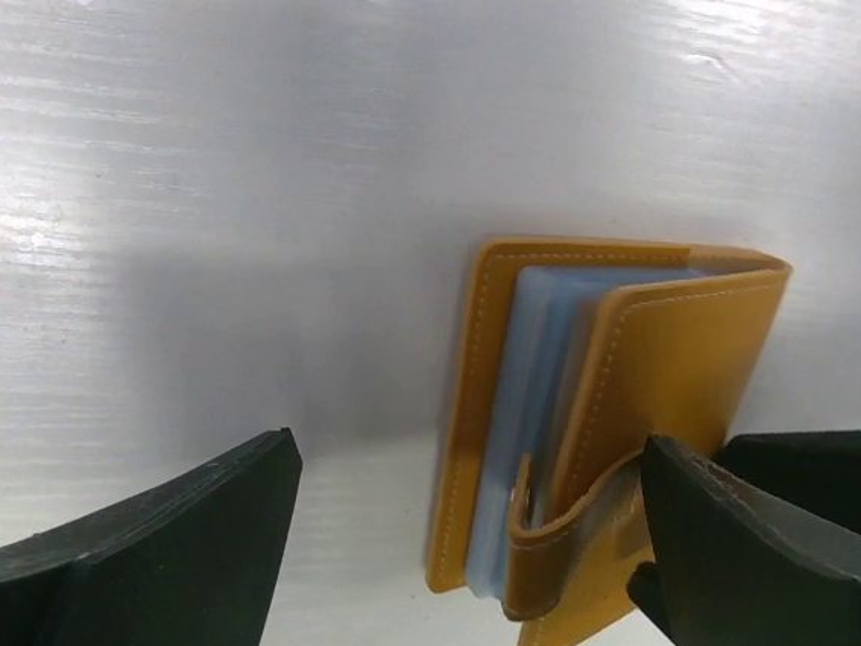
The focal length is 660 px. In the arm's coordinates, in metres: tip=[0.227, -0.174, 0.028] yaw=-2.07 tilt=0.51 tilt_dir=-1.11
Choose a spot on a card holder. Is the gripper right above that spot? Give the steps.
Card holder: pixel (678, 330)
Spot straight below the gripper: (452, 408)
Offset right in the picture ≈ 0.044 m
Offset up in the picture ≈ 0.026 m
Picture right, in the arm's axes = (cos(yaw), sin(yaw)) = (cos(-2.07), sin(-2.07)) = (-0.479, -0.878)
Picture up, in the arm's axes = (-sin(yaw), cos(yaw)) = (0.878, -0.479)
Move = offset right * picture right + offset up * picture up = 0.044 * (-0.479, -0.878) + 0.026 * (0.878, -0.479) = (0.002, -0.051) m
Target = tip + move = (0.227, -0.174) + (0.002, -0.051) = (0.229, -0.225) m
Distance to move = sqrt(0.002^2 + (-0.051)^2) = 0.051 m
Lined up (within 0.02 m)? 0.051 >= 0.02, so no
